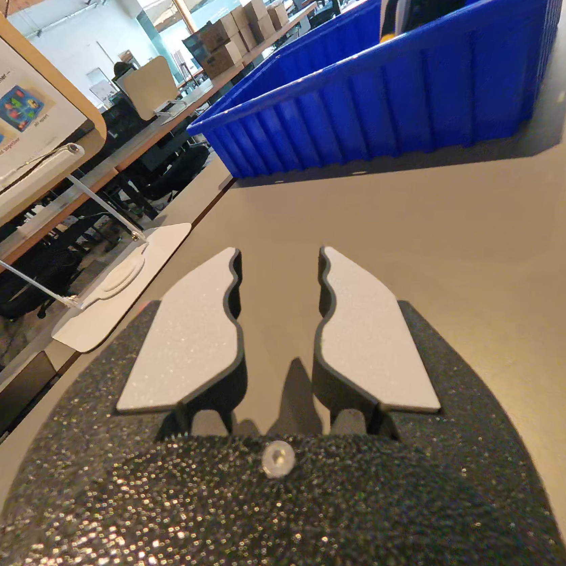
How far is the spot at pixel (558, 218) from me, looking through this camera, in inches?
6.5in
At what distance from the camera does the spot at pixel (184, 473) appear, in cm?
4.8cm
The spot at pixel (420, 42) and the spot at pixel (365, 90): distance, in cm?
5.7cm
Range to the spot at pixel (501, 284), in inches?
6.2in
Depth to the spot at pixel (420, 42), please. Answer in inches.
7.7in
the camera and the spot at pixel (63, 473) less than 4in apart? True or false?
true
